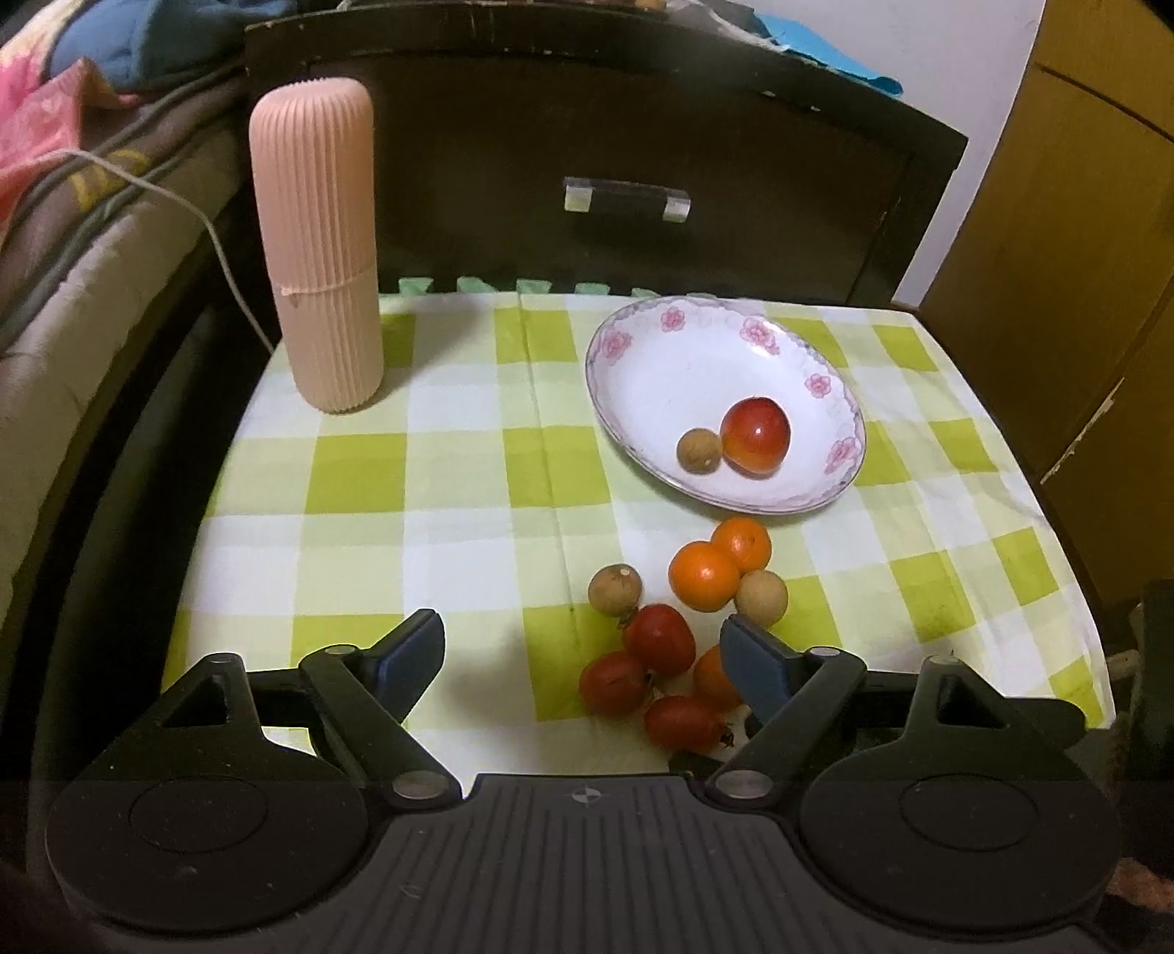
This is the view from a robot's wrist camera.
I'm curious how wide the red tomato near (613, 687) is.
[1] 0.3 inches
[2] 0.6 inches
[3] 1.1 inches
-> 3
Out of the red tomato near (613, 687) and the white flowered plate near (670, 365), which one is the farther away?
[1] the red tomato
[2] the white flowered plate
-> 2
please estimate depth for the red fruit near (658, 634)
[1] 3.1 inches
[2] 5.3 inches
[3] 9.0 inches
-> 3
